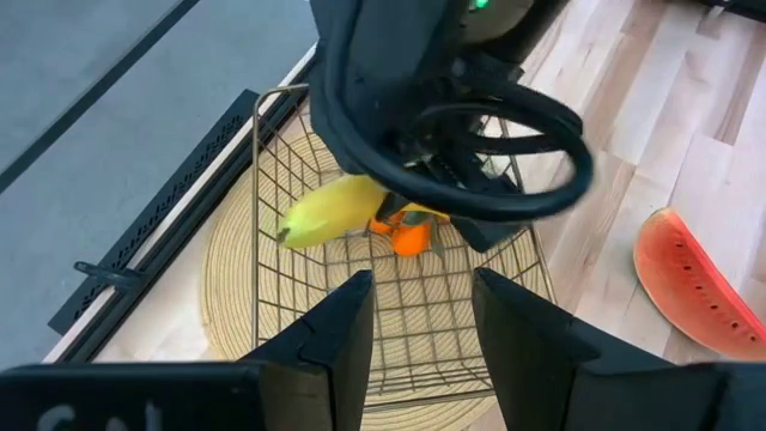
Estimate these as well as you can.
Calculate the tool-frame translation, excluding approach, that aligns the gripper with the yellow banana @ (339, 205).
left by 1.8 inches / down by 1.3 inches
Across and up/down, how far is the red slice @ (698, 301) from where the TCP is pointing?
right by 10.8 inches / down by 5.3 inches
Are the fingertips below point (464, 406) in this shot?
no
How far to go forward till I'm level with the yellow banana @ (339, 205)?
around 6.8 inches
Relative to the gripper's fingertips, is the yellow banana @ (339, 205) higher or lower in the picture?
higher
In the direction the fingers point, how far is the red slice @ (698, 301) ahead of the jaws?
around 8.2 inches
